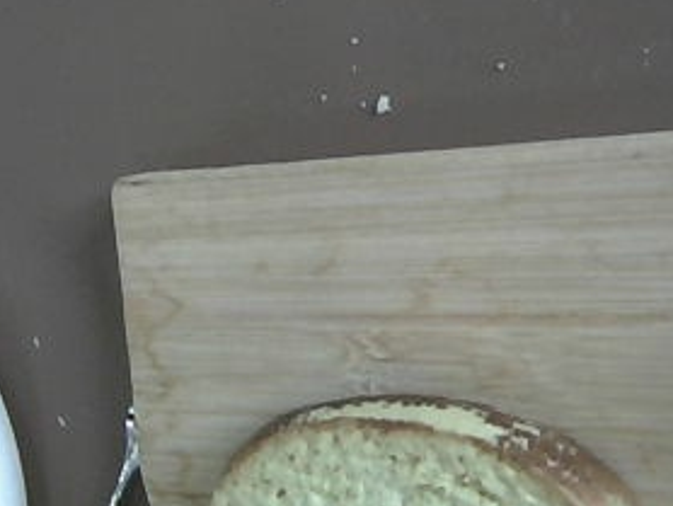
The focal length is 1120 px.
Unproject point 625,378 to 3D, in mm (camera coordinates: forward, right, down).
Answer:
(247, 63, 28)

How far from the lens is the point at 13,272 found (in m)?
0.35

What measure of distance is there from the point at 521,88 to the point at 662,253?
0.05 m

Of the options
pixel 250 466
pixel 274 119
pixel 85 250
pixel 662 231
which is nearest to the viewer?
pixel 662 231

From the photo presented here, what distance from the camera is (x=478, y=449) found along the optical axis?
0.25 m

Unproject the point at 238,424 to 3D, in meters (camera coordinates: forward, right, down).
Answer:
(0.296, -0.025, 0.044)

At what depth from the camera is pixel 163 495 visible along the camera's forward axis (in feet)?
1.02

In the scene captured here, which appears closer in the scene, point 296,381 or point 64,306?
point 296,381

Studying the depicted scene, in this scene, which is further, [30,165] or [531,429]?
[30,165]

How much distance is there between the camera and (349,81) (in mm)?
284

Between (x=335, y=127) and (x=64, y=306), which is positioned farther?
(x=64, y=306)

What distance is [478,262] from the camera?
259 mm

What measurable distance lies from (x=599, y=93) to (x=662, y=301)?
5.0 centimetres

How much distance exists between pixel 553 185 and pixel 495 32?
0.04 meters

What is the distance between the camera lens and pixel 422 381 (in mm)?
270

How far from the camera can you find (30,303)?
0.34 metres

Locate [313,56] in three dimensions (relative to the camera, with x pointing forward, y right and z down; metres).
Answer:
(0.288, -0.006, -0.051)

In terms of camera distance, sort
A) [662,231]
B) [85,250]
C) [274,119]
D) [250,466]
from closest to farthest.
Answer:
[662,231] → [250,466] → [274,119] → [85,250]

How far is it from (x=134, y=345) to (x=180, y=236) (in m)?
0.03

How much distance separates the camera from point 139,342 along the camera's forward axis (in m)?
0.31

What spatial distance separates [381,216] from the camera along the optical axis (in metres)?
0.27

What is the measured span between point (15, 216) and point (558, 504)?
0.617 ft

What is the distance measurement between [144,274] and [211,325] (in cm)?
2.4
